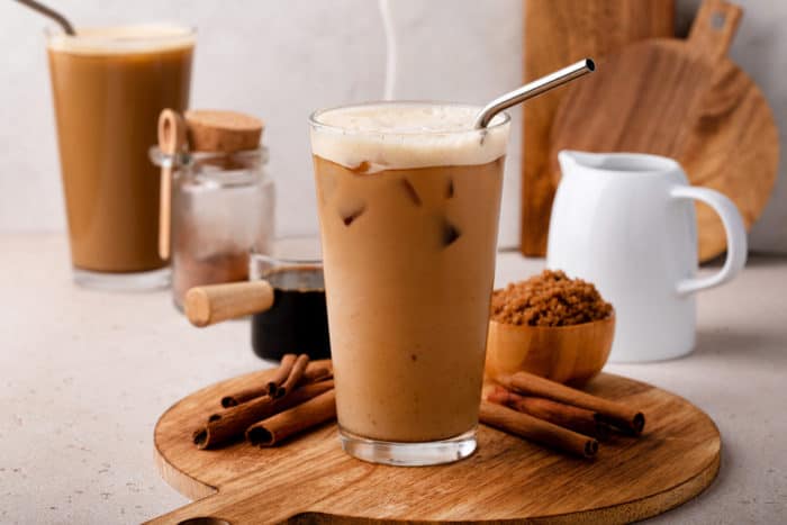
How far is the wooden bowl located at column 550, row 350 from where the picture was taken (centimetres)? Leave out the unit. 89.6
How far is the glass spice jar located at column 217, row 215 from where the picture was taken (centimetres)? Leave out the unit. 105.0
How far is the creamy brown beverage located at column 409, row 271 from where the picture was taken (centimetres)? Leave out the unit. 78.6
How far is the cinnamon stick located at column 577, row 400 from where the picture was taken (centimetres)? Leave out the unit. 85.8
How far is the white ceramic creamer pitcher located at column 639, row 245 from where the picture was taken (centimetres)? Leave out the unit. 96.3
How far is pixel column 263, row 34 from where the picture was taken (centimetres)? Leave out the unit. 118.8
